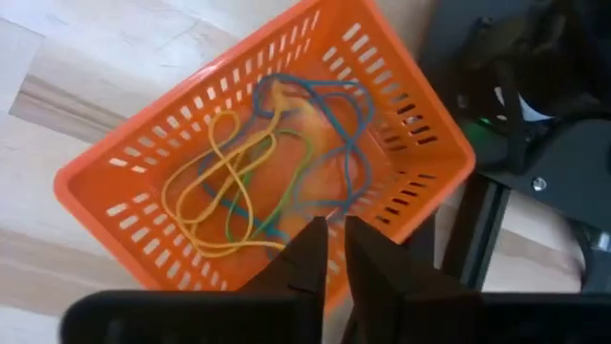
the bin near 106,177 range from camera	12.9 centimetres
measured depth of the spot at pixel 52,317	16.1 centimetres
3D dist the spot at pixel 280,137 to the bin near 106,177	9.2 centimetres
